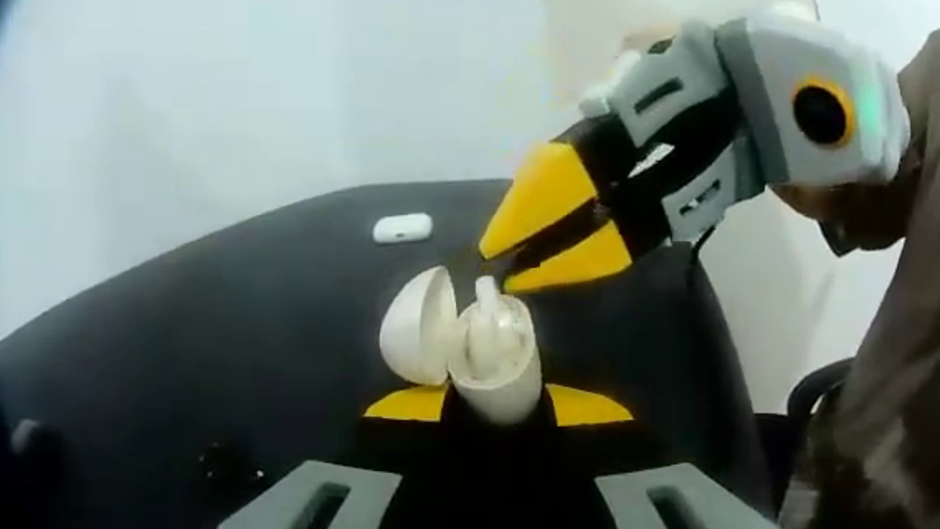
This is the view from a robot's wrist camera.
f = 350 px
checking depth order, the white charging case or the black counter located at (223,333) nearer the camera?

white charging case

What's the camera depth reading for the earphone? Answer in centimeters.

10.9

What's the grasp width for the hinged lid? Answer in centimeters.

2.2

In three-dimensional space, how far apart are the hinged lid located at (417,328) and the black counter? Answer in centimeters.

17.9

